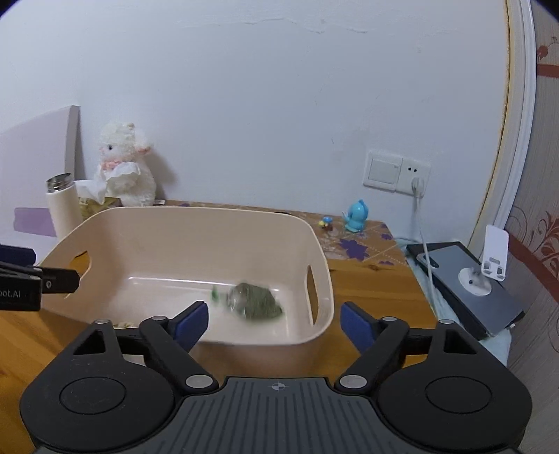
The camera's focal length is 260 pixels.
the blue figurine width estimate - 4.6 cm
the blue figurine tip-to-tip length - 7.5 cm
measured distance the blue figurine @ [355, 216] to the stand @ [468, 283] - 31.0 cm
